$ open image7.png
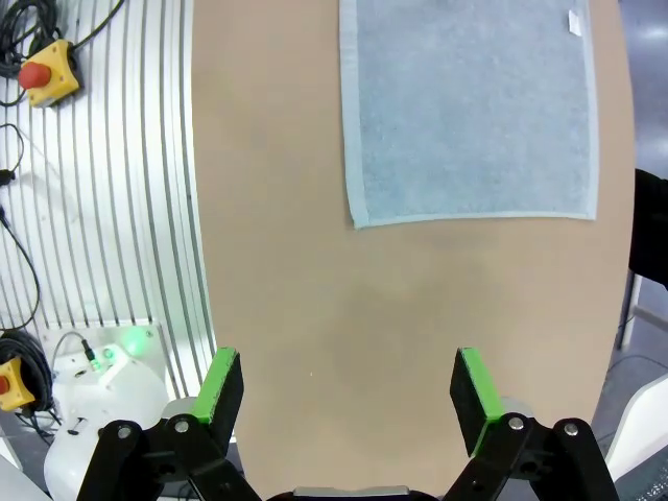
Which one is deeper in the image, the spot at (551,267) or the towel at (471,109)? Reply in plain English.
The spot at (551,267).
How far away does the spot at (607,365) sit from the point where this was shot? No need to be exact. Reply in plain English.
I'd estimate 51 centimeters.
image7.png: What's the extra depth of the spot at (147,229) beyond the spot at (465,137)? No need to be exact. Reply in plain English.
By about 11 centimeters.
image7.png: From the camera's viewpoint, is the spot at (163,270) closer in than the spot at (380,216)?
No.
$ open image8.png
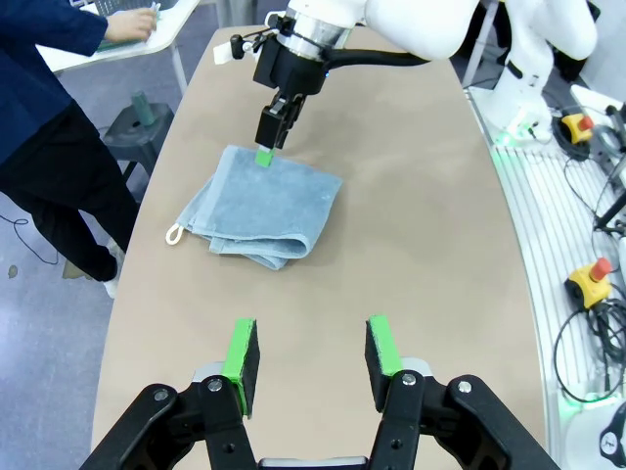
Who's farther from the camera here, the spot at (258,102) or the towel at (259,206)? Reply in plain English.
The spot at (258,102) is deeper.
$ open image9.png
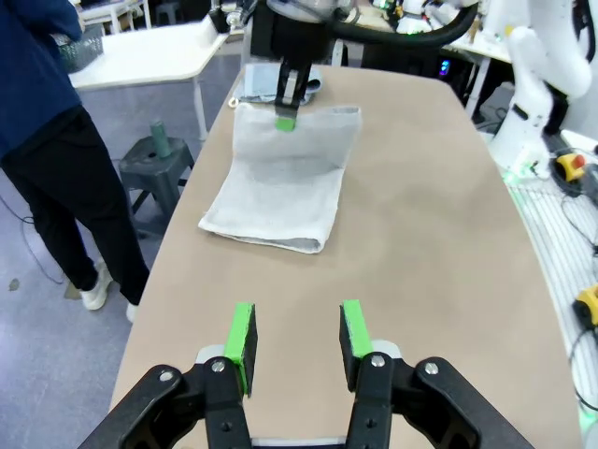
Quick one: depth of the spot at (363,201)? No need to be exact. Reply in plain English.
Around 53 centimeters.
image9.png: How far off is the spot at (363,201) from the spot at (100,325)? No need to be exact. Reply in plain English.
About 130 centimeters, straight-line.
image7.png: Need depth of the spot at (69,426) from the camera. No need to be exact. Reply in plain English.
About 35 centimeters.
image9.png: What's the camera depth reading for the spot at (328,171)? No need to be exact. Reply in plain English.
56 centimeters or so.
